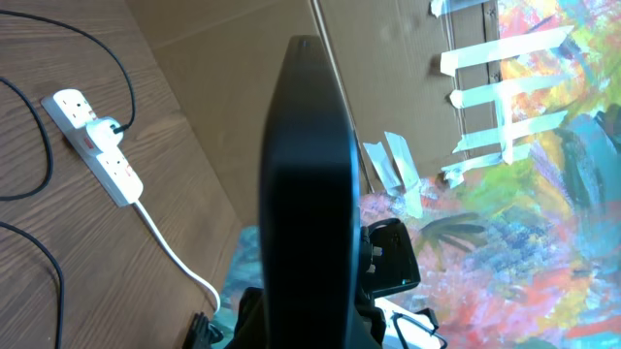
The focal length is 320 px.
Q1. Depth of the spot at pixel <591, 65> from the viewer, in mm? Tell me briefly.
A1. 853mm from the camera.

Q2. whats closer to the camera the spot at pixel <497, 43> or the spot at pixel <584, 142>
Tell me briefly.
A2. Going with the spot at pixel <497, 43>.

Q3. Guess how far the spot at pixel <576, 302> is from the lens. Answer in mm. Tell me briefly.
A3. Roughly 1233mm.

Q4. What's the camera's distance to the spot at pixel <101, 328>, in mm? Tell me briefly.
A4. Roughly 455mm from the viewpoint.

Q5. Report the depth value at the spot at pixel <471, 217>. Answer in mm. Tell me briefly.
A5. 1059mm from the camera.

